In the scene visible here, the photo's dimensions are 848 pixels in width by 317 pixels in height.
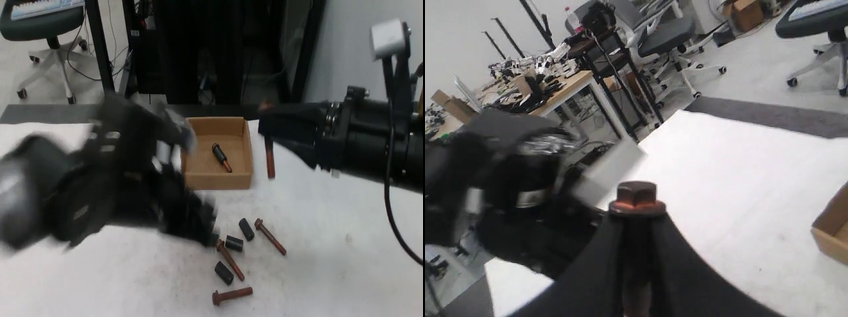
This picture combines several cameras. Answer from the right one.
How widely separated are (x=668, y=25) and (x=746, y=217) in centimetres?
258.0

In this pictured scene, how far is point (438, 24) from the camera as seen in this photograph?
12.057 feet

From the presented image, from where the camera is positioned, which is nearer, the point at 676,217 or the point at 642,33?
the point at 676,217

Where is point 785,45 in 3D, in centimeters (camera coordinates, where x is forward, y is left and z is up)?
(251.0, -114.4, 75.6)

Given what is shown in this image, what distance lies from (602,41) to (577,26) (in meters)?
0.222

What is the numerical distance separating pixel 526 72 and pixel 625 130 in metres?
0.692

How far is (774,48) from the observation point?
8.409 feet

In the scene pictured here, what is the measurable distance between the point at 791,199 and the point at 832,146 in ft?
0.392

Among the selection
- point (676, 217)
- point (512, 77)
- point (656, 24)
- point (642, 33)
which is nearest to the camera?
point (676, 217)

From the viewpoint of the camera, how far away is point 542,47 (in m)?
4.134

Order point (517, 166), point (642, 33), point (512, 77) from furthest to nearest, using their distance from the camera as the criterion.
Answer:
point (512, 77) > point (642, 33) > point (517, 166)

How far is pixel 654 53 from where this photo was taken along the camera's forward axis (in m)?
2.513

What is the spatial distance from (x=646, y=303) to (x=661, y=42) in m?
2.522

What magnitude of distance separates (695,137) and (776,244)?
0.341 meters

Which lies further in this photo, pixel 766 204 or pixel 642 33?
pixel 642 33

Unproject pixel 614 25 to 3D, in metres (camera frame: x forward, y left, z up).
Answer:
(2.060, 0.143, 0.749)

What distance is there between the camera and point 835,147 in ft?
1.656

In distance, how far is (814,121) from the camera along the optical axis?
22.70 inches

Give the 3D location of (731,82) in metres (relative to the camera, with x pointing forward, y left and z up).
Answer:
(2.474, -0.720, 0.462)

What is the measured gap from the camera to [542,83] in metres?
1.952

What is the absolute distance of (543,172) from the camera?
235mm

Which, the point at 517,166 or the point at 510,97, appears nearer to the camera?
the point at 517,166

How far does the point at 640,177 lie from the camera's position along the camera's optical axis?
710 mm
